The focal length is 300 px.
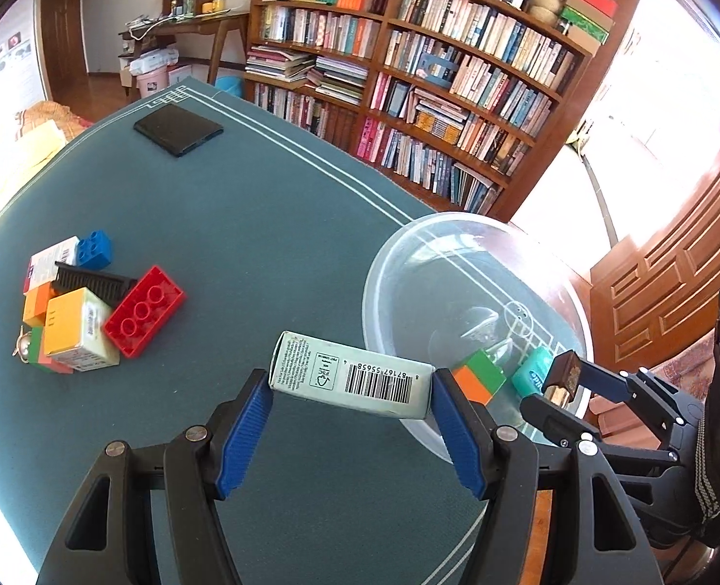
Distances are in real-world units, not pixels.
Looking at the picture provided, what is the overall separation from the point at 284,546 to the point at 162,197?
33.2 cm

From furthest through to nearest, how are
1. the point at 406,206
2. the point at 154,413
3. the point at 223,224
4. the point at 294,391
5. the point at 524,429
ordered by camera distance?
the point at 406,206
the point at 223,224
the point at 524,429
the point at 154,413
the point at 294,391

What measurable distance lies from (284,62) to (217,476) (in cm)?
170.5

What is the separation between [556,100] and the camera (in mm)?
791

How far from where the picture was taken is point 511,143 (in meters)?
1.092

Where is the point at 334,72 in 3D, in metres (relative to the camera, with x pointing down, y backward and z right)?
(-1.090, -1.181, -0.115)

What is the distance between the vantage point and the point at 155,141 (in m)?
0.294

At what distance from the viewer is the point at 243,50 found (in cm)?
122.5

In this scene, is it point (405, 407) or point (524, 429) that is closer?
point (405, 407)

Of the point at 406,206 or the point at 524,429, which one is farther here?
the point at 406,206

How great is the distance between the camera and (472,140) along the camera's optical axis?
3.892 ft

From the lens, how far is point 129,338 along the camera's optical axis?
16.3 cm

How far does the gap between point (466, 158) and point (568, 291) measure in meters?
1.193

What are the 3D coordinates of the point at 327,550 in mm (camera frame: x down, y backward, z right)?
(165, -137, -19)

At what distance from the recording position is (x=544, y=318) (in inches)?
10.46

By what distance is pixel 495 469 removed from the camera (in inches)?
2.46

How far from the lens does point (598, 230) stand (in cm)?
200.1

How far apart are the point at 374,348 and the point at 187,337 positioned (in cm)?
13.6

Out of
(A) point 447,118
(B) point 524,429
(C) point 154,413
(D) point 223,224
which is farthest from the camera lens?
(A) point 447,118

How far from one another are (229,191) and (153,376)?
7.64 inches

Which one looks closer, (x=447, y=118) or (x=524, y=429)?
(x=524, y=429)

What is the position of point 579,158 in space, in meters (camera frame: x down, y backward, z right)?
(-1.905, -3.047, 3.127)

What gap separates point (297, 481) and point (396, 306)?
0.149 metres
